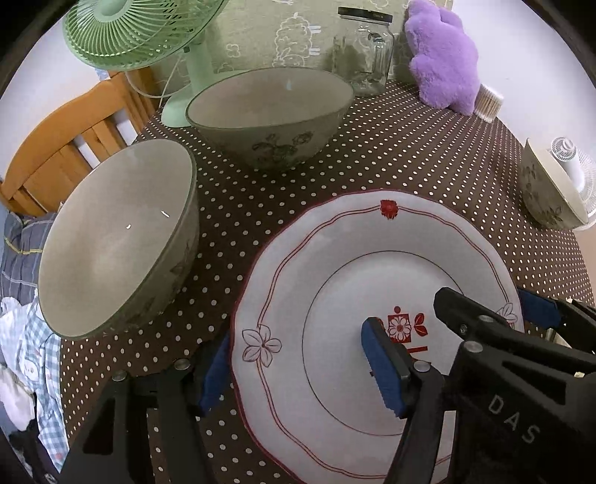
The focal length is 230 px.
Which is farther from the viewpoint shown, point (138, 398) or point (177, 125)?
point (177, 125)

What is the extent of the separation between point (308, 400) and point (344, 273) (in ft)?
0.24

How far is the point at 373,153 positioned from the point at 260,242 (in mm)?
140

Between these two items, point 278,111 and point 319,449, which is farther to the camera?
point 278,111

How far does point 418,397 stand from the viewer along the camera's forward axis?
0.06 meters

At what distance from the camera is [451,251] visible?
12.5 centimetres

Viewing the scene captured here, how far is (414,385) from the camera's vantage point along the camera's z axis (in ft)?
0.21

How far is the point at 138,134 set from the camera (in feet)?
0.80

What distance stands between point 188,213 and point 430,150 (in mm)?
247

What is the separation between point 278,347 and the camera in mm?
103

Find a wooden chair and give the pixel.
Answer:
[67, 137]

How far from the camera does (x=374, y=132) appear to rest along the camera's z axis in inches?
8.44

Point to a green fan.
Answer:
[145,29]

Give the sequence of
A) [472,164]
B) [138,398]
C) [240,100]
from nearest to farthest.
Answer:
[138,398], [240,100], [472,164]

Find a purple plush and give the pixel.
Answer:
(443,56)

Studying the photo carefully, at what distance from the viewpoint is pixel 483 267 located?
0.11 metres

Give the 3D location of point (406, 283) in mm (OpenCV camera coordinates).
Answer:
(66, 15, 131)

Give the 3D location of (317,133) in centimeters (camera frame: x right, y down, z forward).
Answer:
(1.1, -7.8, 12.6)

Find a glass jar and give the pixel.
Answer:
[365, 56]

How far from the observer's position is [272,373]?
95 mm

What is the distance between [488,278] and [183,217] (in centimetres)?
17.2
